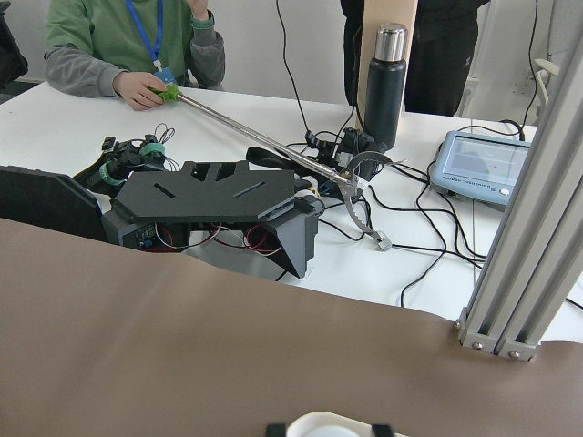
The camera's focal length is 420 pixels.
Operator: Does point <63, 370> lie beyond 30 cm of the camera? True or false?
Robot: true
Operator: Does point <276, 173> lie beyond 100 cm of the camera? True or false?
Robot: false
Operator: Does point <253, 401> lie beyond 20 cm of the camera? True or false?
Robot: true
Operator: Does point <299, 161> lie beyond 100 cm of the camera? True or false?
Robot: false
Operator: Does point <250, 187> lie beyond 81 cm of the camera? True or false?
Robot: false
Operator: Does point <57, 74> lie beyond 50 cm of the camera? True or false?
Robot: true
